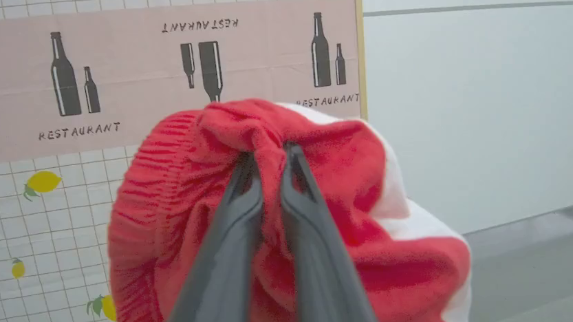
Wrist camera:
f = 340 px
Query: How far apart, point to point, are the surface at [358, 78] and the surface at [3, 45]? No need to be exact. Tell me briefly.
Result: 82 centimetres
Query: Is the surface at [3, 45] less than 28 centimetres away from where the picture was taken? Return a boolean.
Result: false
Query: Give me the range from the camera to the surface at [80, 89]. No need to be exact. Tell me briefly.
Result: About 70 centimetres.
